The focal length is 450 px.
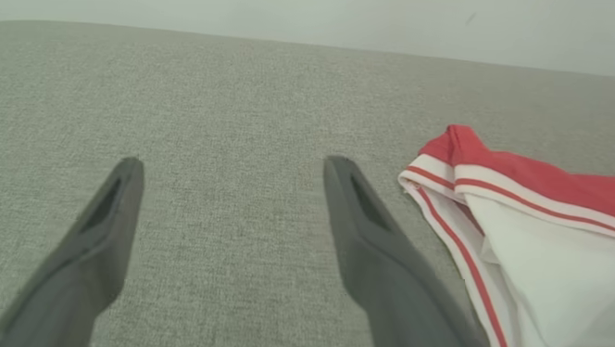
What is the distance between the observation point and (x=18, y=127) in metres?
0.262

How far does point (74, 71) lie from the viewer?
33.0 cm

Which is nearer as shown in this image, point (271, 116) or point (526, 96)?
point (271, 116)

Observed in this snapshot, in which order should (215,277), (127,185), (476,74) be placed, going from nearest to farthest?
1. (127,185)
2. (215,277)
3. (476,74)

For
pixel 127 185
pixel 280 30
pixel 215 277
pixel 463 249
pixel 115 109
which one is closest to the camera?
pixel 127 185

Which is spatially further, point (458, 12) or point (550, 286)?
point (458, 12)

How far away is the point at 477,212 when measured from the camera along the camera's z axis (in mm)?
242

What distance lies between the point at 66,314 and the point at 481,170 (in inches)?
8.94

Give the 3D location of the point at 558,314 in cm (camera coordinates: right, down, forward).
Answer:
(10.3, 5.9, 20.5)

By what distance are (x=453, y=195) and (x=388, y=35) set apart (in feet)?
1.387

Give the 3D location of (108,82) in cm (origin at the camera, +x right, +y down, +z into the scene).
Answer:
(-14.9, -6.9, 31.9)

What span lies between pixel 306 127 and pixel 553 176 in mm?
147

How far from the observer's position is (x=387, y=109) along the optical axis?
34.0 cm

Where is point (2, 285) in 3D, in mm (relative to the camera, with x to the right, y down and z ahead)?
(-134, 50, 179)

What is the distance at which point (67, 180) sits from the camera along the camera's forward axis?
0.231m

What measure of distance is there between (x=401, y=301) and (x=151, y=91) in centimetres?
28.3

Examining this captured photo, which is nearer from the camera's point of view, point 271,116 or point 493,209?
point 493,209

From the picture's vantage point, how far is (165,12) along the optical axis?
0.580 metres

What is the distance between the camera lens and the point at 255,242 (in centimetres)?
22.0

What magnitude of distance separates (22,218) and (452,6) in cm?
57.8

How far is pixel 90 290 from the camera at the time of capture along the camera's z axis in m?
0.075

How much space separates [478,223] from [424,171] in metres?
0.040

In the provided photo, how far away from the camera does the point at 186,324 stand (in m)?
0.184
